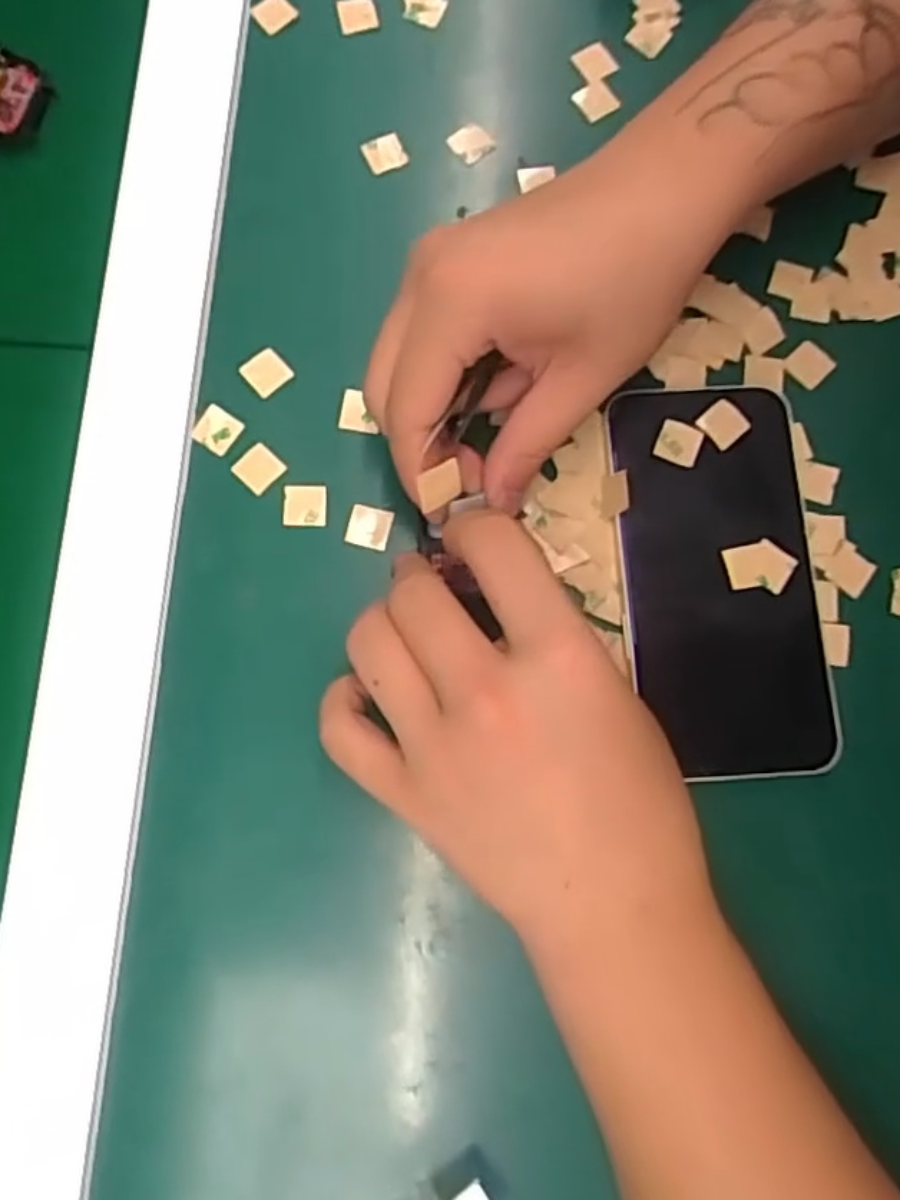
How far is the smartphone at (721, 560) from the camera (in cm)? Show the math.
Opposite edges: (685, 389), (749, 780)
True size parallel to the image plane ≈ 14.4 cm
Size in the image = √((749 − 685)² + (780 − 389)²) = 396 px
Focal length ≈ 870 px
Distance from the camera = focal length × true size ÷ size in the image = 870 × 14.4 ÷ 396 = 31.6 cm
